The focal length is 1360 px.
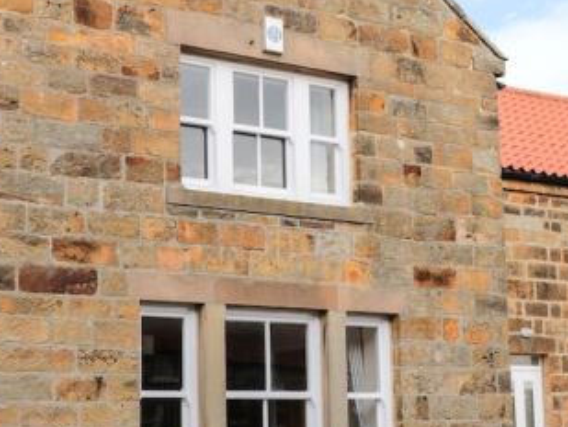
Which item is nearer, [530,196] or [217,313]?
[217,313]

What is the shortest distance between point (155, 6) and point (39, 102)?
1524 millimetres

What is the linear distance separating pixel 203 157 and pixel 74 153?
1.42m

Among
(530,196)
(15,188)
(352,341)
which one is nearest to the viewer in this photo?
(15,188)

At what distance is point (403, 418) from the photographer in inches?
533

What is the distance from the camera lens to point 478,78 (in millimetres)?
14891

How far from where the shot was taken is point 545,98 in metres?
24.5

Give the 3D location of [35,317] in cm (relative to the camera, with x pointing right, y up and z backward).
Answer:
(-208, -87, -1151)

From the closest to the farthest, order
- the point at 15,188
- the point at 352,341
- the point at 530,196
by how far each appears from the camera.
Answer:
the point at 15,188 → the point at 352,341 → the point at 530,196

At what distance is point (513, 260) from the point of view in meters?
19.3

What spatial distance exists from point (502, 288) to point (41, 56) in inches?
222

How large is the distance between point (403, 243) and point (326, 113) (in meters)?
1.55

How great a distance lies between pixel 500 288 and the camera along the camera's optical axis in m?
14.6

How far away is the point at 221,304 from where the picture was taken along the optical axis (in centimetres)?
1252

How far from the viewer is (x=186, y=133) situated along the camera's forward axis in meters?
12.8

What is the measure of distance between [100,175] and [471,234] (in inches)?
171

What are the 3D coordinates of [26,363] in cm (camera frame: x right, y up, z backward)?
(-213, -124, -1139)

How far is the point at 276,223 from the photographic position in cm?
1304

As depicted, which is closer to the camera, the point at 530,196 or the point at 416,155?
the point at 416,155

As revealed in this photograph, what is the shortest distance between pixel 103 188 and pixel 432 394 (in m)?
4.08

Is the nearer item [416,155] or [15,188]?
[15,188]

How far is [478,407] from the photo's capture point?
14.1 meters

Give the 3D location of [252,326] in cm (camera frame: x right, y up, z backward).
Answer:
(-30, -108, -1295)
